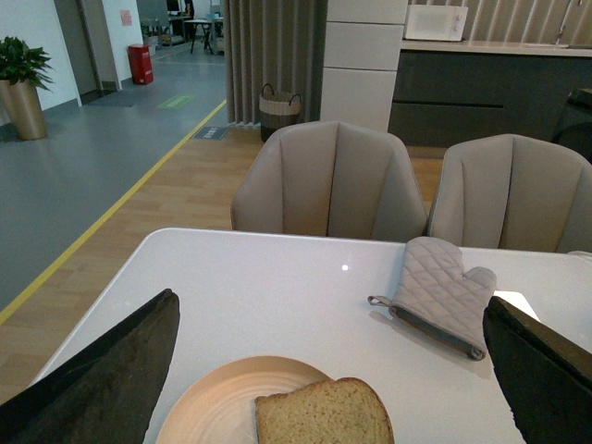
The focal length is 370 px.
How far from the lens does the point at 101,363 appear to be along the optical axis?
0.229ft

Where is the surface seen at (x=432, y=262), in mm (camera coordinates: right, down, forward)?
(247, 63, 667)

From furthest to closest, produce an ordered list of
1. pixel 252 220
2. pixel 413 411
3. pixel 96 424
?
pixel 252 220, pixel 413 411, pixel 96 424

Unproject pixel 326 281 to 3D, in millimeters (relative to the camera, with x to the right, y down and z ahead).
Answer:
(56, 98, 664)

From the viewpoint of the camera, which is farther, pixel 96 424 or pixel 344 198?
pixel 344 198

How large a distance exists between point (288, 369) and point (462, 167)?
2.115ft

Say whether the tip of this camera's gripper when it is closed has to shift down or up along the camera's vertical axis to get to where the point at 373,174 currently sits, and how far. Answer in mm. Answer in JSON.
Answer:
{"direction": "up", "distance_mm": 150}

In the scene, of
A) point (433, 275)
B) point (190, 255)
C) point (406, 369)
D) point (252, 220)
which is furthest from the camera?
point (252, 220)

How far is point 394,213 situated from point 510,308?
81.8cm

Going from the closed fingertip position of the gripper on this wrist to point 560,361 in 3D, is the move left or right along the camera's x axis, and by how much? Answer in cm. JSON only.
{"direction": "right", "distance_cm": 4.5}

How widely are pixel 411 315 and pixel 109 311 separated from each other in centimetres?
47.0

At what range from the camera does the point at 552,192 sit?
873mm

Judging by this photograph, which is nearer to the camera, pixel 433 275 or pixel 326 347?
pixel 326 347

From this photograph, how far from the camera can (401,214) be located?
0.87 metres

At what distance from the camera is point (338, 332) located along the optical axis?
1.836 ft

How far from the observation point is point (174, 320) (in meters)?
0.10

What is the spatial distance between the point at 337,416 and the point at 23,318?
1.62 meters

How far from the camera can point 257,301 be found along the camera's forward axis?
2.023 feet

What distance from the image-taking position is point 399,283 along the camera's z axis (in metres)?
0.62

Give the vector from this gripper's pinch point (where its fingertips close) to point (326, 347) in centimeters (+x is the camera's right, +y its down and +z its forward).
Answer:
(3.5, 15.3, 43.3)

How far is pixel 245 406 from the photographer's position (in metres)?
0.45

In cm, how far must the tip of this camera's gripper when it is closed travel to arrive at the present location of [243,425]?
39.6

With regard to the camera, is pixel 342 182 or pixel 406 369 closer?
pixel 406 369

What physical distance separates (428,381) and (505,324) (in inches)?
17.72

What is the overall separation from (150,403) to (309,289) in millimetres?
564

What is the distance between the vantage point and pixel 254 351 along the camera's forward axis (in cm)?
52.3

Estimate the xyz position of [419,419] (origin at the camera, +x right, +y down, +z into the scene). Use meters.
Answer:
(0.148, 0.230, 0.438)
